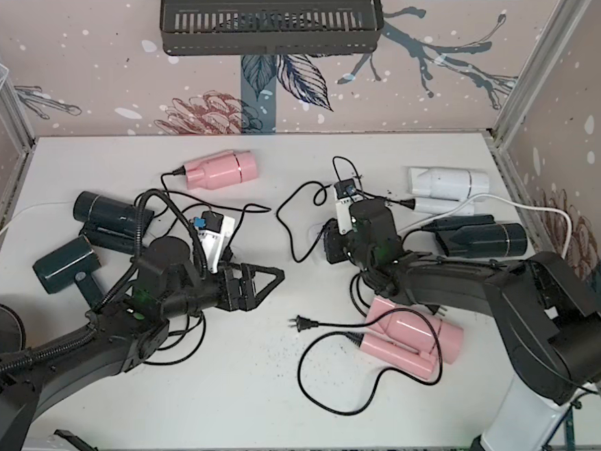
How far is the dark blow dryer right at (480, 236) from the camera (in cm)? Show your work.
Opposite edges: (434, 236), (525, 236)
Actual span ≈ 17.0 cm
Span in the image = 525 - 434 = 91 px
Focal length ≈ 500 px
Depth = focal length * actual span / span in the image = 500 * 17.0 / 91 = 93.4 cm
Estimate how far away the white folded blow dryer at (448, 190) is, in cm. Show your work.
Opposite edges: (408, 190), (489, 190)
Actual span ≈ 16.7 cm
Span in the image = 489 - 408 = 81 px
Depth = focal length * actual span / span in the image = 500 * 16.7 / 81 = 103.1 cm
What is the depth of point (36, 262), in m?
0.944
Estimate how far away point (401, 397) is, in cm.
84.4
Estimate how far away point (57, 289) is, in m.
0.937
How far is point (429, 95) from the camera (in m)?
1.198
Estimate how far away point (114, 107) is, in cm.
122.3
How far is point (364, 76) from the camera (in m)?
1.155
